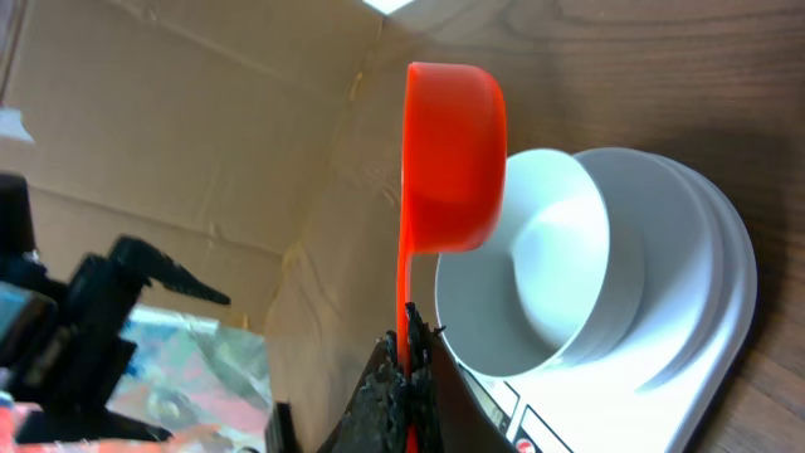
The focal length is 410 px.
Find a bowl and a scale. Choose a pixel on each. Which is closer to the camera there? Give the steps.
Bowl: pixel (537, 293), depth ≈ 24.1 cm
Scale: pixel (624, 403), depth ≈ 19.6 cm
Depths: 19.6 < 24.1
Closer to the camera: scale
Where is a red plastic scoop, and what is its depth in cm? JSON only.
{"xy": [454, 142], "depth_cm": 9.7}
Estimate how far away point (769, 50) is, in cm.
21.1
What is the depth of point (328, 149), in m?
0.959
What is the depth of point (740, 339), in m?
0.173
